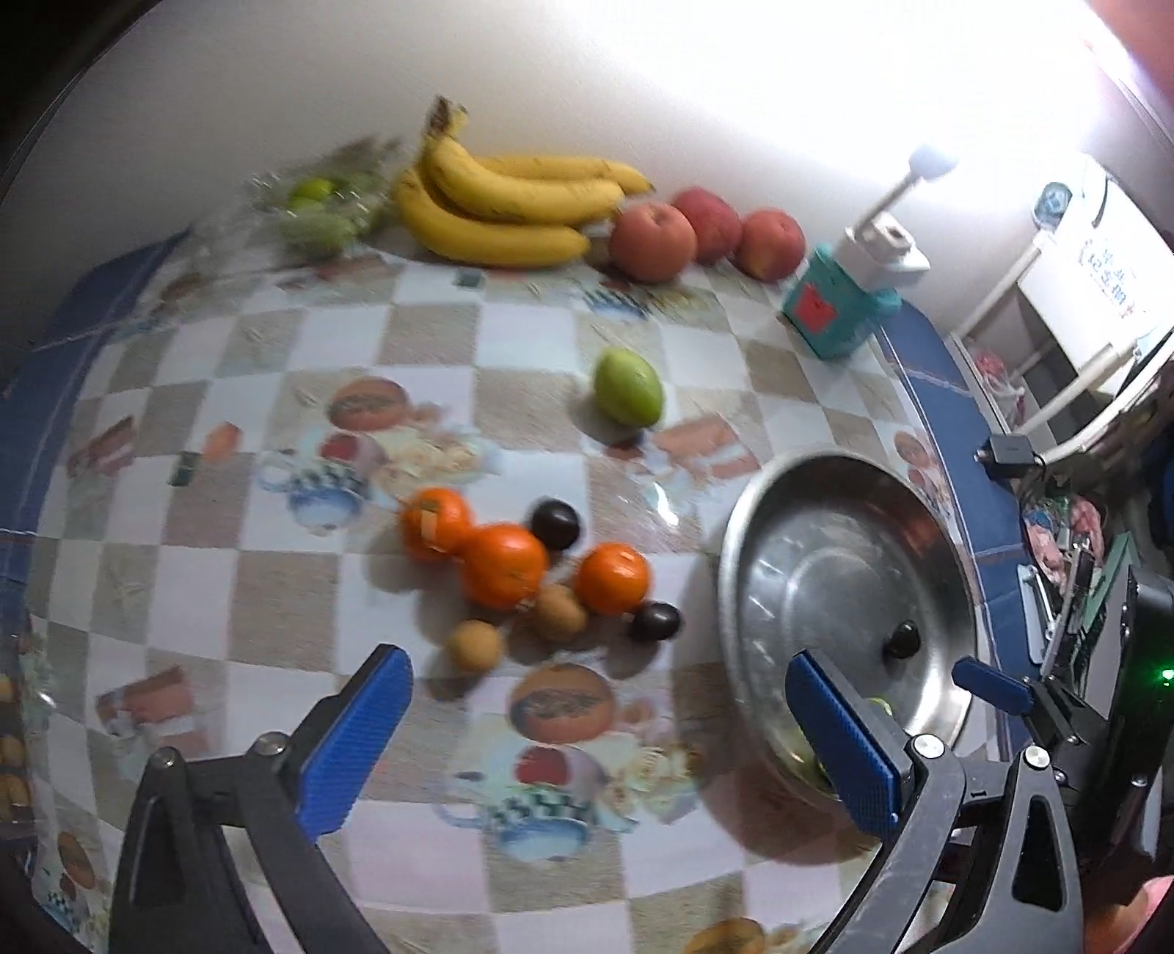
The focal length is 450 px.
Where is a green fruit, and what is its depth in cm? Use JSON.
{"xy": [629, 392], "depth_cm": 25.1}
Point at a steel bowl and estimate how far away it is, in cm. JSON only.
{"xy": [833, 551], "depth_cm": 27.8}
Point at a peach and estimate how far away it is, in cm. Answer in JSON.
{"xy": [654, 240], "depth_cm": 30.4}
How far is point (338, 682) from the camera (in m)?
0.182
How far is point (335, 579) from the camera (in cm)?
20.2
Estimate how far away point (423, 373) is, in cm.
26.0
